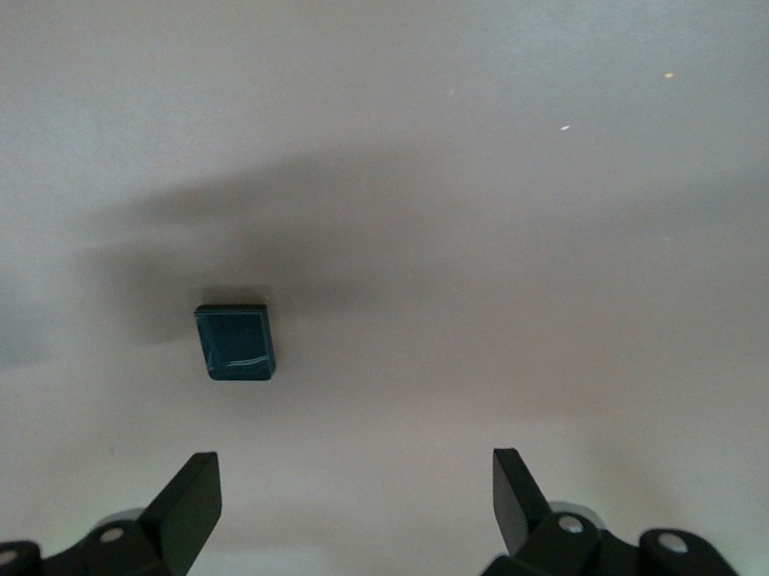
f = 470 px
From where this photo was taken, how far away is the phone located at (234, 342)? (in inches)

It's 18.7 inches away.

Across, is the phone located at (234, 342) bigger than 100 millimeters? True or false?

false

